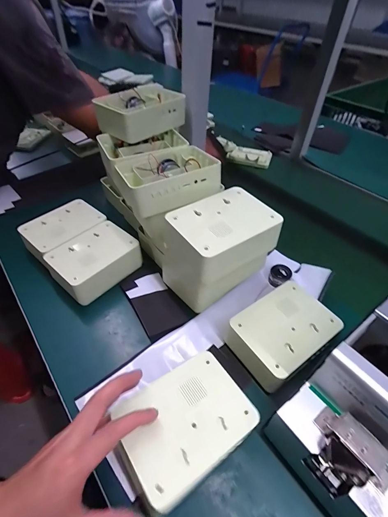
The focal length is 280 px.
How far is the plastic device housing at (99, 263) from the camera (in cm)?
51.6
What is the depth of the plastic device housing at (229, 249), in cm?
44.1
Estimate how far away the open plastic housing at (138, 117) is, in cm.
52.4
